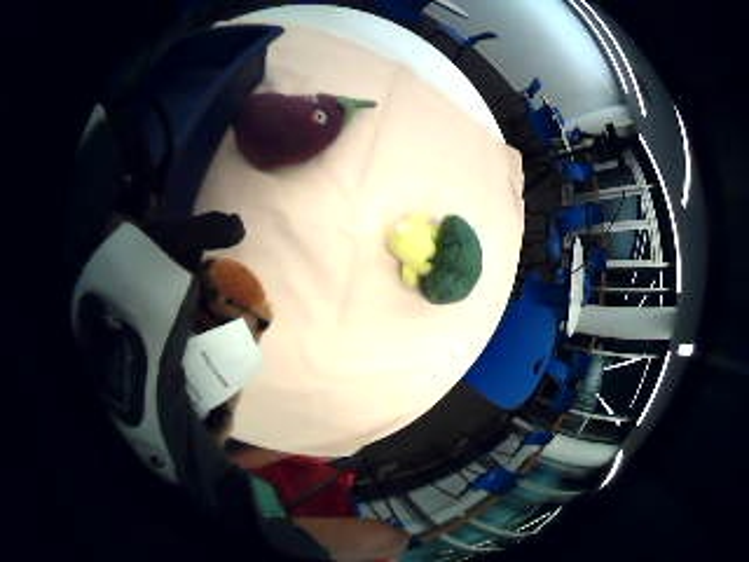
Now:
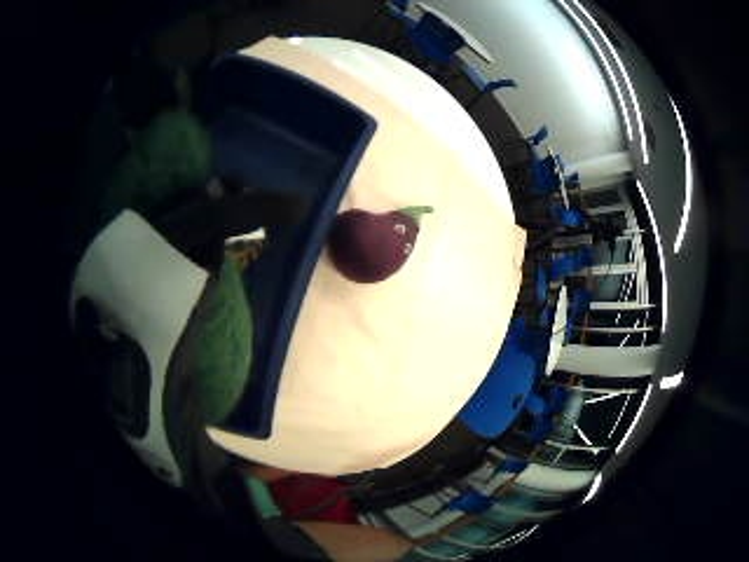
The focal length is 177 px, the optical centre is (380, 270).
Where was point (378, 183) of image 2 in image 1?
[302, 88]
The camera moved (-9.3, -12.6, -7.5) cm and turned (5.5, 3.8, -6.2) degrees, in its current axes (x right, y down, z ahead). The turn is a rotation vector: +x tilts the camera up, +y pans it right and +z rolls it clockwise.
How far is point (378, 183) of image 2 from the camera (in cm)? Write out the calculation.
Match in image 1: (302, 88)
Lens distortion: too large to triangulate
Depth ≈ 25.7 cm
